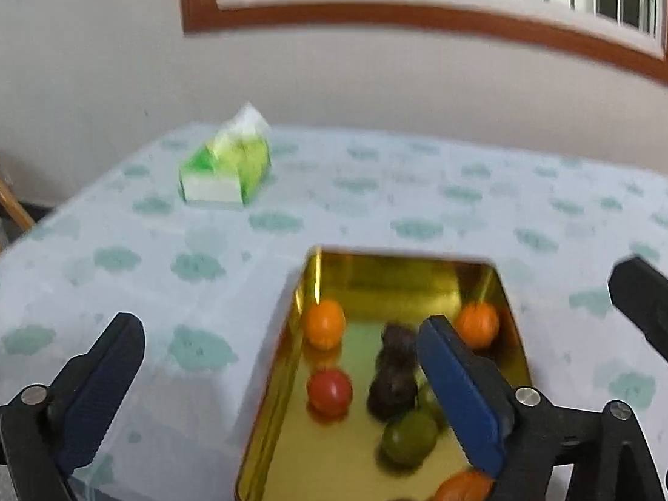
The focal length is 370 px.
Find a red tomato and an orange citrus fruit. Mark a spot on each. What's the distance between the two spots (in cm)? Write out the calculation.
Red tomato: at (330, 387), depth ≈ 23.2 cm
Orange citrus fruit: at (323, 318), depth ≈ 28.2 cm
Offset across the image ≈ 3.6 cm
Depth offset = 28.2 - 23.2 = 5.0 cm
Straight-line distance = √(offset across the image² + depth offset²) = √(3.6² + 5.0²) = 6.2 cm
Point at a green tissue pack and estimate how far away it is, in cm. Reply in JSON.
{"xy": [228, 171], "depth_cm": 48.5}
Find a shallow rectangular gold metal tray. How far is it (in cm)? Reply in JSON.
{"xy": [306, 472], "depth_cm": 19.9}
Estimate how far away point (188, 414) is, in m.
0.242
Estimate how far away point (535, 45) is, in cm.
68.0
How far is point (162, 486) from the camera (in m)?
0.189
